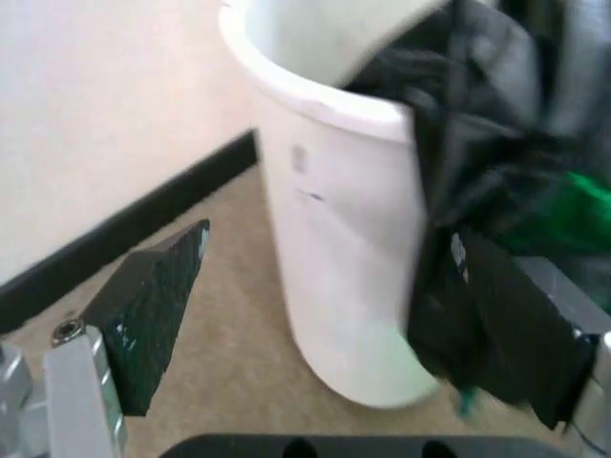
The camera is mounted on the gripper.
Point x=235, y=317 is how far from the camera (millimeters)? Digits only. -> 394
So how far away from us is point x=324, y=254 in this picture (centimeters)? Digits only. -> 20.6
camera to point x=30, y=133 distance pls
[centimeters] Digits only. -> 33.1
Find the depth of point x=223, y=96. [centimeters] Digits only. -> 48.0
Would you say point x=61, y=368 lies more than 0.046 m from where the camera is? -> yes
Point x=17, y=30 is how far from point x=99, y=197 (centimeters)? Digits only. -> 15.8
